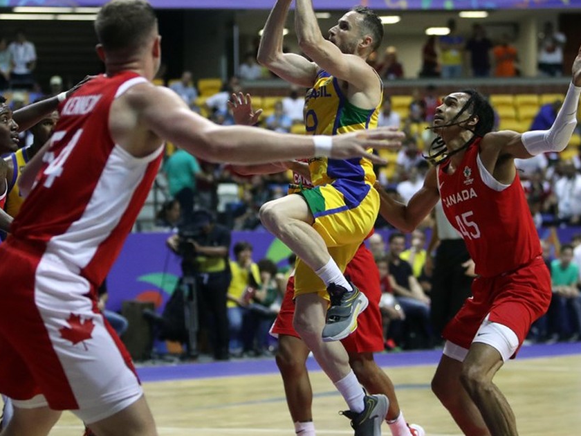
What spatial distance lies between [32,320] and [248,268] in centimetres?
1184

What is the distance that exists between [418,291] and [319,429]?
23.7ft

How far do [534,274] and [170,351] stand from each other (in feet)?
33.3

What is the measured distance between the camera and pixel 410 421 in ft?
31.9

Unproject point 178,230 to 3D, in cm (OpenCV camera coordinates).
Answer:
(-141, 16, 1554)

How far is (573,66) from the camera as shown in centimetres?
677

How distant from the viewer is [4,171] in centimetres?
641

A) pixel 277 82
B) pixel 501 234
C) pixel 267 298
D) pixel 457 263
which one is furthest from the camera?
pixel 277 82

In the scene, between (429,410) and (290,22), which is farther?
(290,22)

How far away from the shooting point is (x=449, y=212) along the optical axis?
6.72 metres

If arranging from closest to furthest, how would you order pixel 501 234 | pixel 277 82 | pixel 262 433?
pixel 501 234 → pixel 262 433 → pixel 277 82

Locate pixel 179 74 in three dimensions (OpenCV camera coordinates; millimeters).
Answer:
(-2567, -3318, 28469)

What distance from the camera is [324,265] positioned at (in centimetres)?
643

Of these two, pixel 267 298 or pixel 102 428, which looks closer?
pixel 102 428

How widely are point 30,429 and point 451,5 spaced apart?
21405mm

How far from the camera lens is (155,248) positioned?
16.0 m

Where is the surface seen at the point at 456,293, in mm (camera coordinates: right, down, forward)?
(1664, 750, 12371)

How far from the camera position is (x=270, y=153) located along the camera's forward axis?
423 centimetres

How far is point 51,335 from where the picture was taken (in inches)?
167

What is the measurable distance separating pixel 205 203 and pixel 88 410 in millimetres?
13329

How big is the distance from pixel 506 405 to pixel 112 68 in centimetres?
273

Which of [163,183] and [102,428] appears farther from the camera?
[163,183]

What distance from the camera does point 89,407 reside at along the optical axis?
13.8ft
